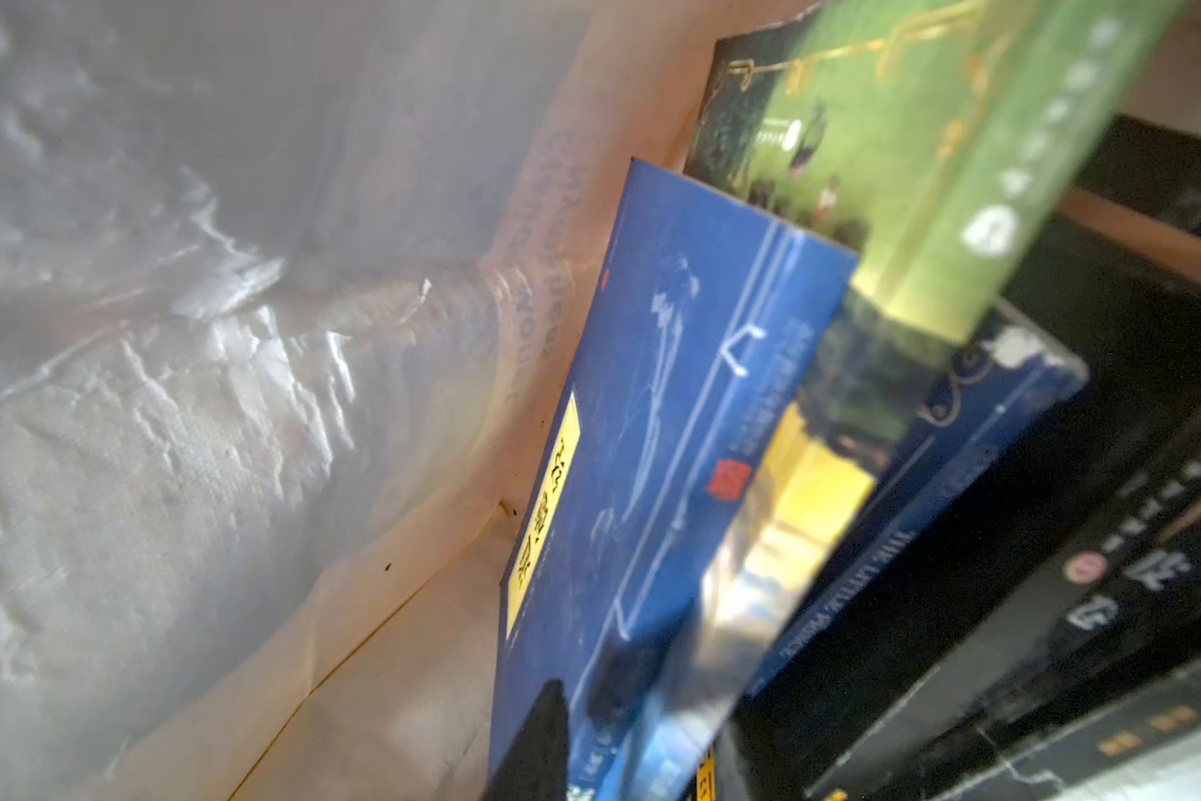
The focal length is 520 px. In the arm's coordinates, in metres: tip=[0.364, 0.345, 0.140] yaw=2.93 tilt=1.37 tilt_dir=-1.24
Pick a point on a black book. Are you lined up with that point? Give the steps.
Black book: pixel (1197, 383)
Where the gripper would land, going straight down: (635, 712)
Gap right in the image ≈ 0.067 m
Gap up in the image ≈ 0.044 m
Image right, in the arm's axes = (cos(yaw), sin(yaw)) = (cos(2.93), sin(2.93)) = (-0.978, 0.210)
Image up, in the arm's axes = (-sin(yaw), cos(yaw)) = (-0.210, -0.978)
Move = gap right × image right + gap up × image up = 0.067 × (-0.978, 0.210) + 0.044 × (-0.210, -0.978) = (-0.075, -0.029) m
Goal = tip + move = (0.364, 0.345) + (-0.075, -0.029) = (0.289, 0.316) m
Length of the move = √((-0.075)² + (-0.029)²) = 0.080 m
Lined up (within 0.02 m)? 0.080 ≥ 0.02, so no
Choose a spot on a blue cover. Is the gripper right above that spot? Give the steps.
Blue cover: pixel (721, 286)
Where the gripper would land, going straight down: (635, 712)
Gap right in the image ≈ 0.044 m
Gap up in the image ≈ 0.058 m
Image right, in the arm's axes = (cos(yaw), sin(yaw)) = (cos(2.93), sin(2.93)) = (-0.978, 0.210)
Image up, in the arm's axes = (-sin(yaw), cos(yaw)) = (-0.210, -0.978)
Move = gap right × image right + gap up × image up = 0.044 × (-0.978, 0.210) + 0.058 × (-0.210, -0.978) = (-0.055, -0.047) m
Goal = tip + move = (0.364, 0.345) + (-0.055, -0.047) = (0.309, 0.298) m
Length of the move = √((-0.055)² + (-0.047)²) = 0.072 m
Lined up (within 0.02 m)? 0.072 ≥ 0.02, so no
